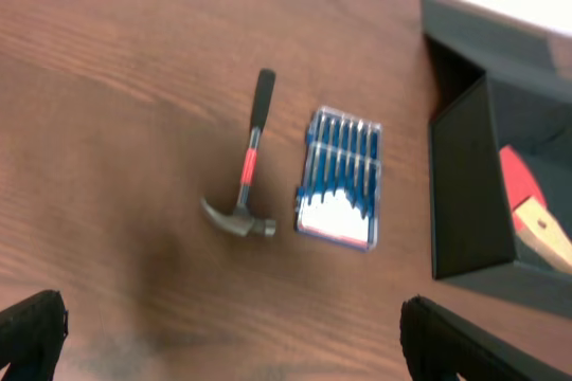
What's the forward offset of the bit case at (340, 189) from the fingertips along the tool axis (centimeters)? 21 centimeters
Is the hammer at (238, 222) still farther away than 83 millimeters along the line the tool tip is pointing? yes
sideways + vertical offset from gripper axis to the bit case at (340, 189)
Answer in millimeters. right: 96 millimeters; down: 65 millimeters
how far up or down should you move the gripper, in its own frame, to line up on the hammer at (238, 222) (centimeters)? down: 7 centimeters
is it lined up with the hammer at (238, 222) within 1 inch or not no
